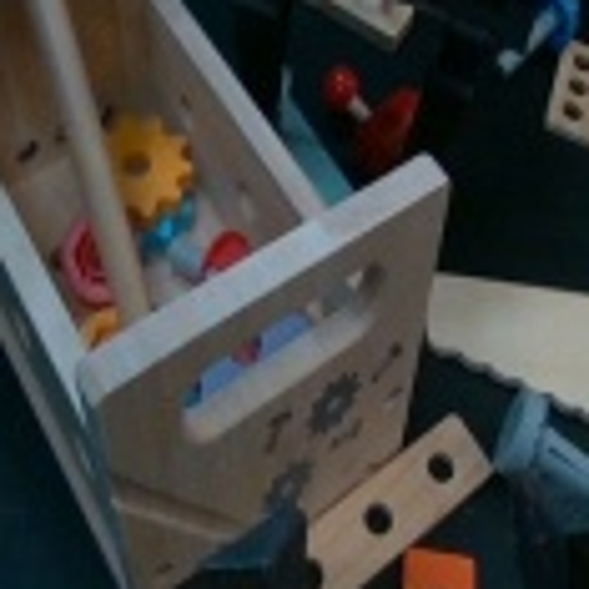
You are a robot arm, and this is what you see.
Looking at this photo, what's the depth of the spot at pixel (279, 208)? The camera is 13.3 in from the spot at pixel (279, 208).
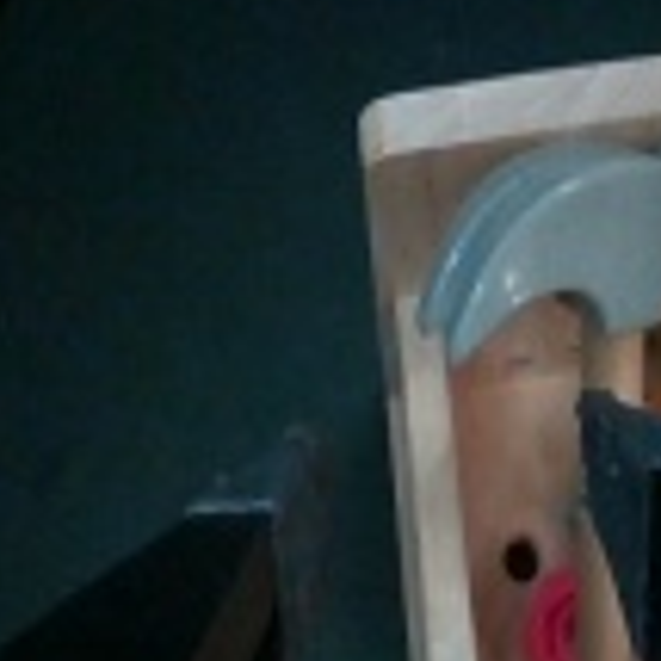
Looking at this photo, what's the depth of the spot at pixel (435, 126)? The camera is 8.5 in from the spot at pixel (435, 126).
